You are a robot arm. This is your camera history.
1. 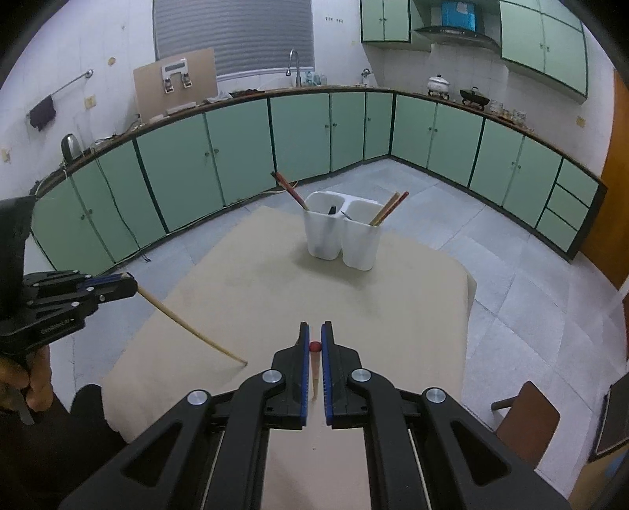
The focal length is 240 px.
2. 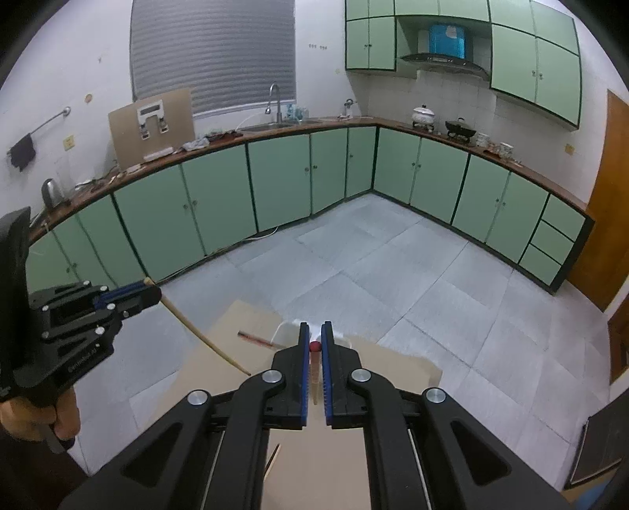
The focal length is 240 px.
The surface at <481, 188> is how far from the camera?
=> around 152.7 cm
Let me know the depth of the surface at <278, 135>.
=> around 143.5 cm
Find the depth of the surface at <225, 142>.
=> around 126.0 cm
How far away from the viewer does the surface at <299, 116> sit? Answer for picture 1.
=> around 147.3 cm
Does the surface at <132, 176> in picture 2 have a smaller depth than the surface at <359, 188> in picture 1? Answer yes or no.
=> yes
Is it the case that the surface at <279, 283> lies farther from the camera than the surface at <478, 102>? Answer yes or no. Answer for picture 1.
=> no
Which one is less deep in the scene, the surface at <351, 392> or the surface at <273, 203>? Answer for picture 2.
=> the surface at <351, 392>
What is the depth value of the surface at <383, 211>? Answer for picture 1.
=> around 35.1 cm
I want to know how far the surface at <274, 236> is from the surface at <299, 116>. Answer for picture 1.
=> around 134.5 cm
